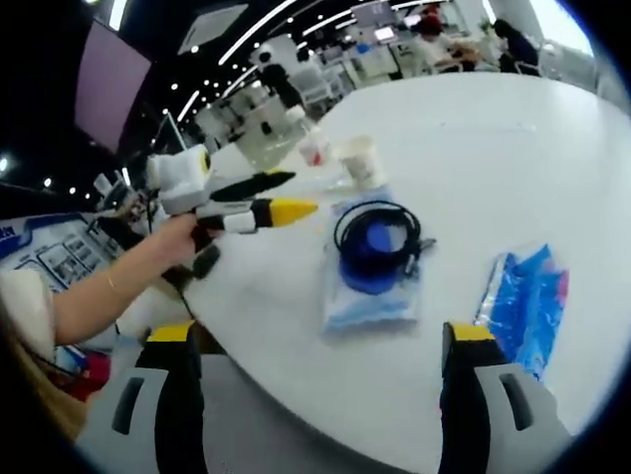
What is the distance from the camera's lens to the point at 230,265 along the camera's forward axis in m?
0.432

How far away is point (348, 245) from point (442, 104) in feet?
1.709

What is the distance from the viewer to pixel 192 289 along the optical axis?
1.516 ft

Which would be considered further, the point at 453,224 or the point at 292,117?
the point at 292,117

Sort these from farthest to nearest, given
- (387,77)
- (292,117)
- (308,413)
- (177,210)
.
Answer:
1. (387,77)
2. (292,117)
3. (177,210)
4. (308,413)

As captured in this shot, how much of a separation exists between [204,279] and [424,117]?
27.04 inches

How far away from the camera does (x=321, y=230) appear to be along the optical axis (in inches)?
13.84

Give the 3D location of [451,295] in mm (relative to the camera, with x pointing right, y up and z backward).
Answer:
(143, -62, -184)

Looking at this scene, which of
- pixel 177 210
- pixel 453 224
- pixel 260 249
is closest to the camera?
pixel 177 210

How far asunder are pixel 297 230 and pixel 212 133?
5.367 m

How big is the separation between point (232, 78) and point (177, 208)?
5480mm

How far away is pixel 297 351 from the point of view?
235mm

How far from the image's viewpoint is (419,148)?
1.170ft

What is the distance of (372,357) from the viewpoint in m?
0.188

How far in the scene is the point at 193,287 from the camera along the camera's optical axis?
0.465 m

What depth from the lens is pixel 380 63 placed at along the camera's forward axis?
2.732 meters

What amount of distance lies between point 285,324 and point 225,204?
0.569ft

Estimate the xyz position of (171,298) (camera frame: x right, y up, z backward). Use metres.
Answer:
(-0.428, -0.183, -0.503)

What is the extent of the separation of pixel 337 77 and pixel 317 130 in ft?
10.206

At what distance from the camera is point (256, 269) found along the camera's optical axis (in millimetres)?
376

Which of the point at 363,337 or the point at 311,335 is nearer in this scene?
the point at 363,337

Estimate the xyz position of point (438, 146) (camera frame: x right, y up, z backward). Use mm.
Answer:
(238, 174, -332)
